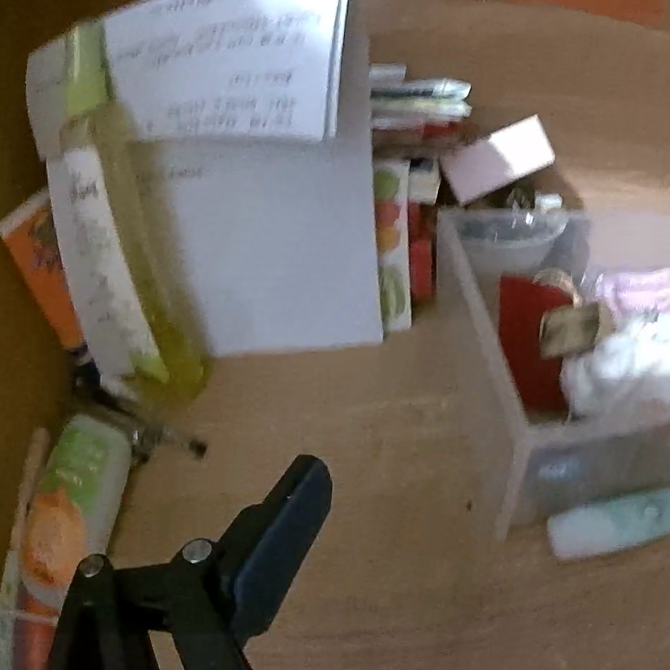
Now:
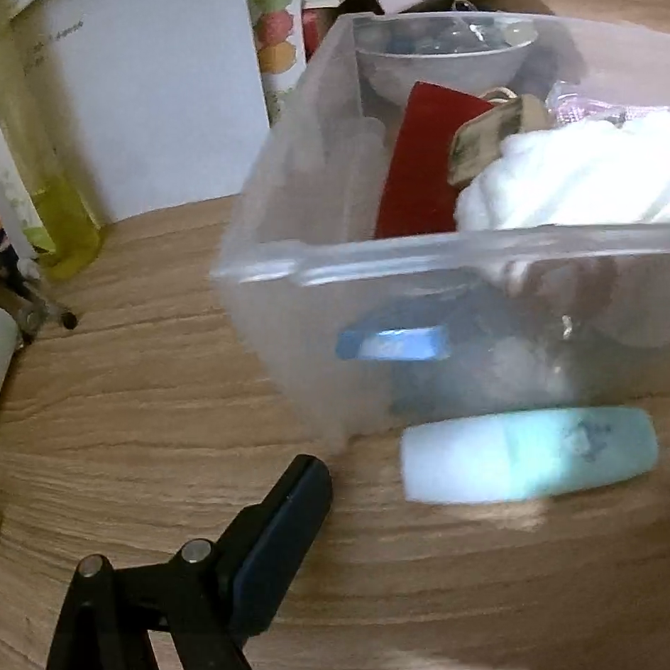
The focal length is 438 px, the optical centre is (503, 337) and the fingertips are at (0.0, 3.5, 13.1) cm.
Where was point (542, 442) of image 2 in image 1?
[631, 515]
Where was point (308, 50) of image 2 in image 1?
[410, 234]
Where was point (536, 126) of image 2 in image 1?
[608, 325]
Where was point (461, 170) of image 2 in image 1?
[551, 348]
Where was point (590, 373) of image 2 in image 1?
[646, 471]
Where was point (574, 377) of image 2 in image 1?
[638, 474]
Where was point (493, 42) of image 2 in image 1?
[540, 228]
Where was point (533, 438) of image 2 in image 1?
[623, 513]
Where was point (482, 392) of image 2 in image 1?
[590, 490]
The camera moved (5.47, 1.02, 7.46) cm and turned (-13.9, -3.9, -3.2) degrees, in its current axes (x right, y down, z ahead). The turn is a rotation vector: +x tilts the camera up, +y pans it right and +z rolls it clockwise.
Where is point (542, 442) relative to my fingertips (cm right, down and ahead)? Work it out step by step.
Same point in image 1: (631, 515)
Lens distortion: too large to triangulate
Depth ≈ 11.2 cm
Right of the camera = (x - centre x) · depth / focal length = (542 - 503) · 11.2 / 438 = 1.0 cm
Down from the camera = (y - centre y) · depth / focal length = (442 - 337) · 11.2 / 438 = 2.7 cm
From the fingertips = (right, down, depth) - fingertips = (1.0, 2.7, 11.2) - (0.0, 3.5, 13.1) = (1.0, -0.8, -1.9) cm
Between the fingers? maybe
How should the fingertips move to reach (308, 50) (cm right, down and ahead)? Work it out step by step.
Same point in image 1: (410, 234)
Lens distortion: too large to triangulate
Depth ≈ 15.3 cm
Right of the camera ≈ -8.9 cm
Down from the camera ≈ -13.1 cm
From the fingertips = (right, down, depth) - fingertips = (-8.9, -13.1, 15.3) - (0.0, 3.5, 13.1) = (-8.9, -16.6, 2.2) cm
Between the fingers? no
